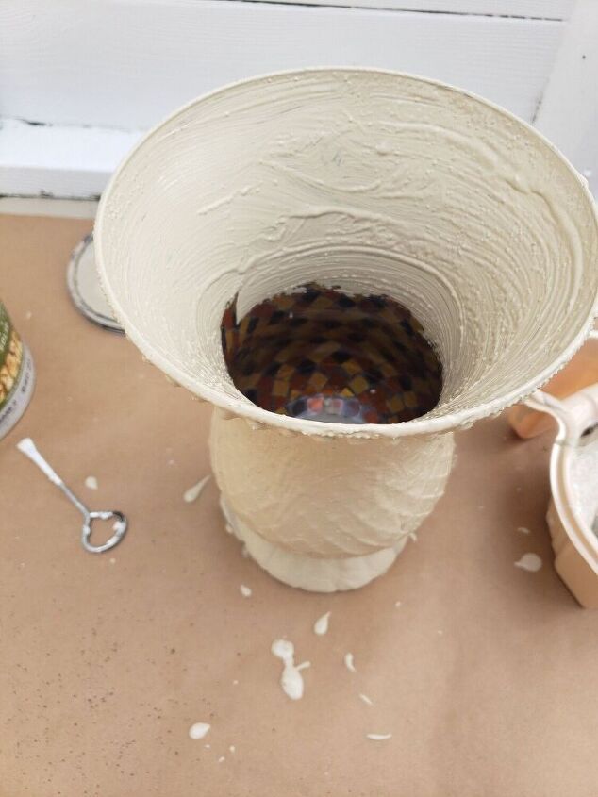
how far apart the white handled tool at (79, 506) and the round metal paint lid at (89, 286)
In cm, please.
About 18.8 cm
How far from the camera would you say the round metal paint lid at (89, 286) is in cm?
About 72.3 cm
